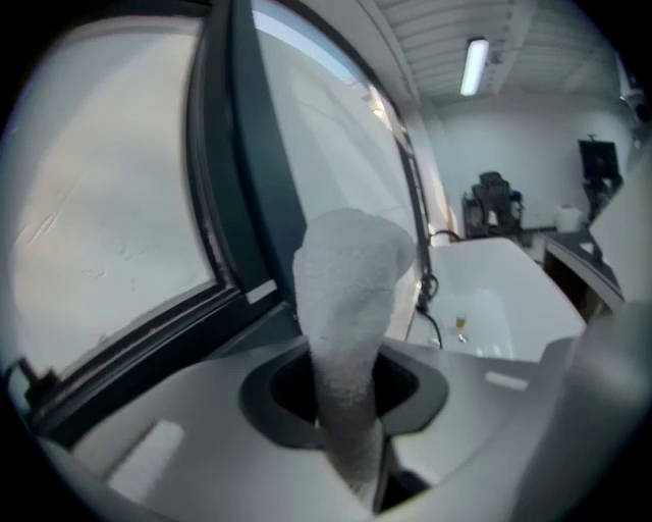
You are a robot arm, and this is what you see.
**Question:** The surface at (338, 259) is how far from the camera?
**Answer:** about 78 millimeters

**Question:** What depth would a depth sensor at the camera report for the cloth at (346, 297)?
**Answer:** about 75 millimeters

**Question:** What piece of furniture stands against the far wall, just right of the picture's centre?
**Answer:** An office chair

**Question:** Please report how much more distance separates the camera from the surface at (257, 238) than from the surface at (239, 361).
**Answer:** about 70 millimeters

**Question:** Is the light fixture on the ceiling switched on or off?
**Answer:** It appears to be switched on.

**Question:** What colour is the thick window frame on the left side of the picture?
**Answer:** Dark grey or black

